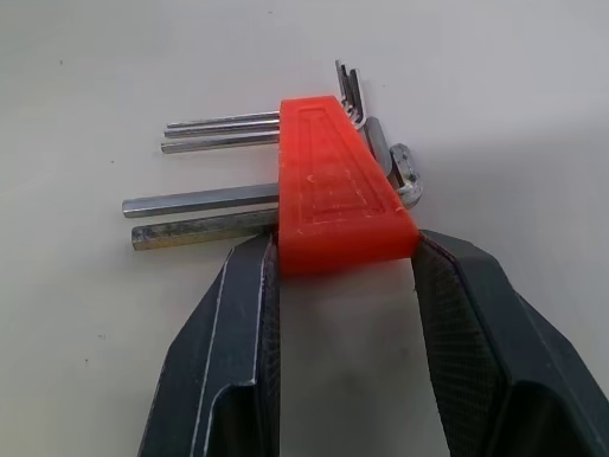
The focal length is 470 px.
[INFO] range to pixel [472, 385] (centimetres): 7
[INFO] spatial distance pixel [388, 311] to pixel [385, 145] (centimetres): 4
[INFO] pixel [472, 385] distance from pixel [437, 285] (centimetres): 2
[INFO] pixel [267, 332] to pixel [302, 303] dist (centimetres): 3
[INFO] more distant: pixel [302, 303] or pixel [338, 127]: pixel [338, 127]
